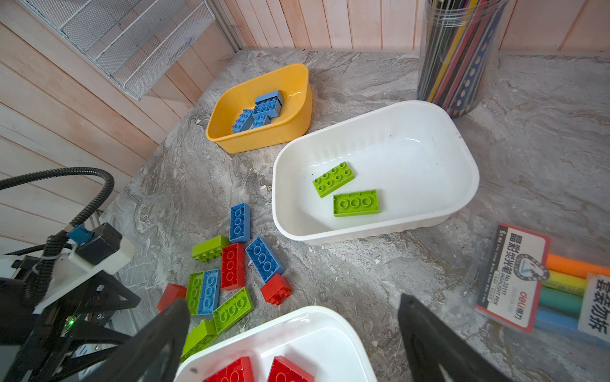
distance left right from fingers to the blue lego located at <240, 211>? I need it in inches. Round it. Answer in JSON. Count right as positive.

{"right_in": -4}

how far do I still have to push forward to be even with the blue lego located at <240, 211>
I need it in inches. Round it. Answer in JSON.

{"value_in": 11}

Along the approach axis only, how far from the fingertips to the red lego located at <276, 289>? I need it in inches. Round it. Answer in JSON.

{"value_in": 5}

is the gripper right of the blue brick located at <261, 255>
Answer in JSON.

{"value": true}

